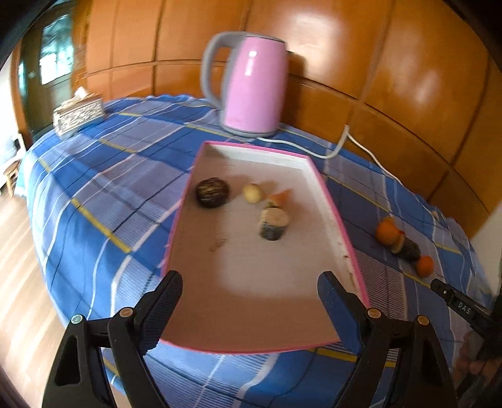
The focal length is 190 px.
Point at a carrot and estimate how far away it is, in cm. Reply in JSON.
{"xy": [279, 197], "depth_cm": 24.3}
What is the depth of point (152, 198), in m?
0.229
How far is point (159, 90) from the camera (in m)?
0.601
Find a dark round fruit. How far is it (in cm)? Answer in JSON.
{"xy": [211, 193], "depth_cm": 22.2}
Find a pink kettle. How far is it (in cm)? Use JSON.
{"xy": [251, 91], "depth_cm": 32.9}
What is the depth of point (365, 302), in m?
0.147
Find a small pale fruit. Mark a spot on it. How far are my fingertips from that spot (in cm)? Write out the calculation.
Where the fingertips would meet: at (248, 268), depth ≈ 13.1 cm
Small pale fruit: at (251, 193), depth ≈ 23.9 cm
Forward = object depth - fingertip depth = 23.9 - 13.1 = 10.8 cm
Right of the fingertips ≈ 0.4 cm
Down from the fingertips ≈ -6.6 cm
Distance = √(forward² + right² + down²) = √(10.8² + 0.4² + (-6.6)²) = 12.7 cm
